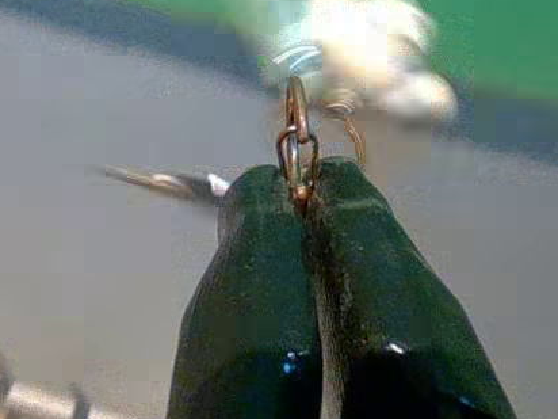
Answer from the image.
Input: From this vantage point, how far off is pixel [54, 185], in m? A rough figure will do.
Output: 0.36 metres
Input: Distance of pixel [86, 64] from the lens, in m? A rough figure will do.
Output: 0.27 metres
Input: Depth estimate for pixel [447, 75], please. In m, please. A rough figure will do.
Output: 0.23 metres
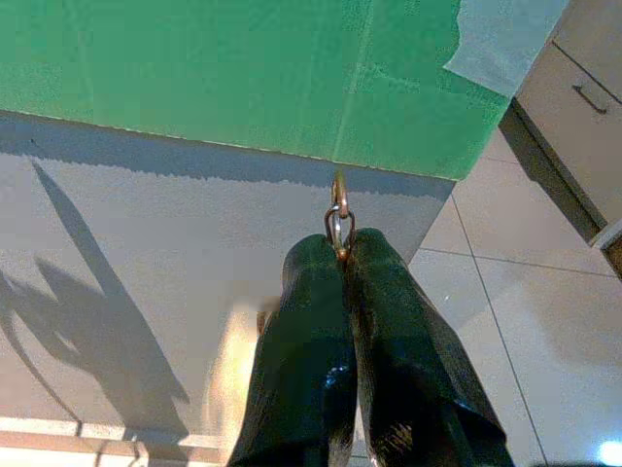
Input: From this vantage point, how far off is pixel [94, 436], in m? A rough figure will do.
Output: 0.61 metres
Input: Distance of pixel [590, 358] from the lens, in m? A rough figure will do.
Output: 0.91 metres
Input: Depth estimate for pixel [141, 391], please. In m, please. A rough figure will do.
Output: 0.49 metres
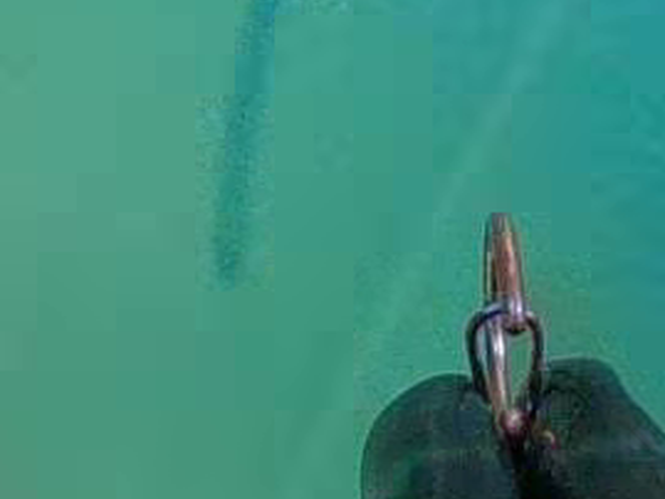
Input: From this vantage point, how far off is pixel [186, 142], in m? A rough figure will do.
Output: 0.15 metres
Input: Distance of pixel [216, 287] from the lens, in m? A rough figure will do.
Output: 0.15 metres
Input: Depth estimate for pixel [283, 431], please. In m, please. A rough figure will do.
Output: 0.15 metres
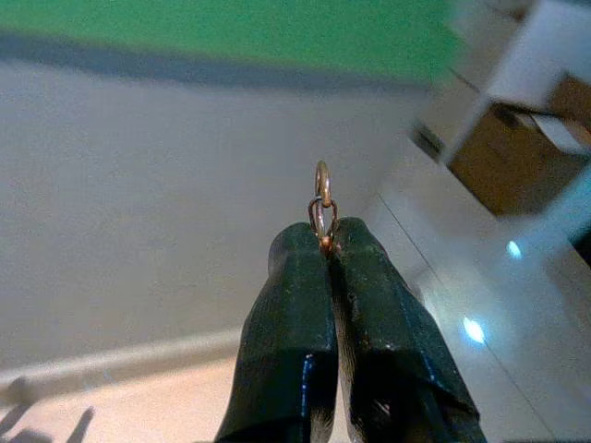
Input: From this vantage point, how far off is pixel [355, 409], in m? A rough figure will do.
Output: 0.06 metres
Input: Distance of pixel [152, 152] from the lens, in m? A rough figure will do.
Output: 0.42 metres
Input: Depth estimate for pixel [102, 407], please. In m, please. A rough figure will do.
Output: 0.72 metres
